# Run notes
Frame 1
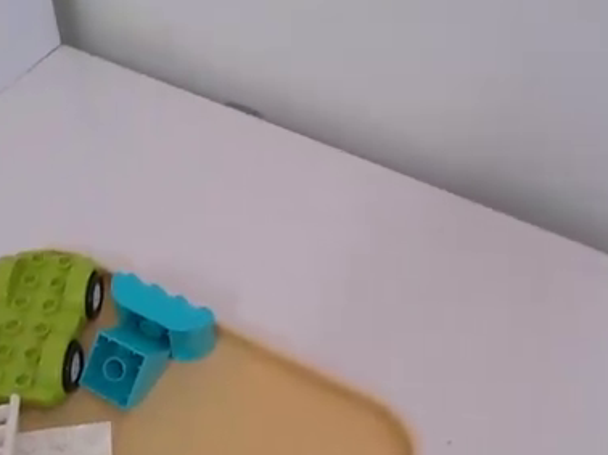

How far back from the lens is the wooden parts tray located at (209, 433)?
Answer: 0.326 m
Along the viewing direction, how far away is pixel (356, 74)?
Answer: 0.478 m
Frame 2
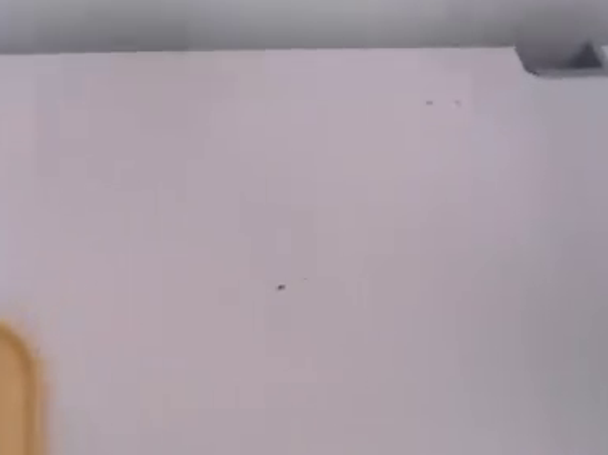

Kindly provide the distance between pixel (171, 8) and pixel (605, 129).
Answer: 0.296 m
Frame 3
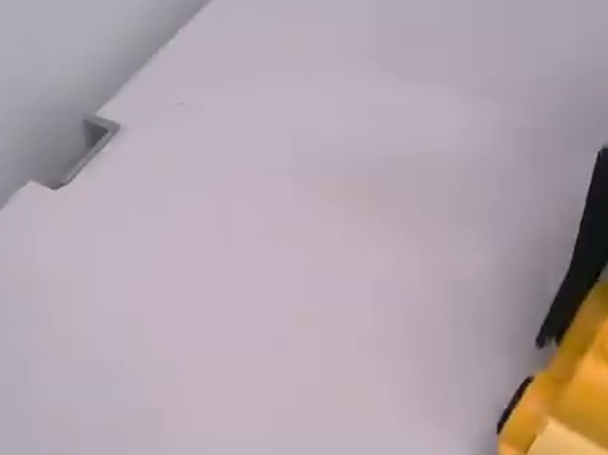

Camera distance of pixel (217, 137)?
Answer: 0.414 m
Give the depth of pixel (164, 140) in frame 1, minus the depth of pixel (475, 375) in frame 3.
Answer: 0.203 m
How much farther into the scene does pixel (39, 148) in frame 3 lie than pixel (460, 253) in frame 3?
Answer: 0.116 m
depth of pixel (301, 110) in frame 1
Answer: 0.519 m
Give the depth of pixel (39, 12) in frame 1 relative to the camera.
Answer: 0.519 m
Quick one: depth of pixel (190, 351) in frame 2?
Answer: 0.297 m
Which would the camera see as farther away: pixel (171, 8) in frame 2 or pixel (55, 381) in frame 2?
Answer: pixel (171, 8) in frame 2
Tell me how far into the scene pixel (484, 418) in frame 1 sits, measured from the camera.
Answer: 0.353 m
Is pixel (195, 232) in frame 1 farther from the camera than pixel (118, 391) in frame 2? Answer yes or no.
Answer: yes
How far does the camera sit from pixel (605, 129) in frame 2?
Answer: 0.436 m
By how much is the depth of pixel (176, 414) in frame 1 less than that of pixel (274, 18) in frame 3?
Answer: 0.156 m
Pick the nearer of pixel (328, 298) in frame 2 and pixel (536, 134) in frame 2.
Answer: pixel (328, 298) in frame 2
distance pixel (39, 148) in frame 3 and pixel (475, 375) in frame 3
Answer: 0.336 m
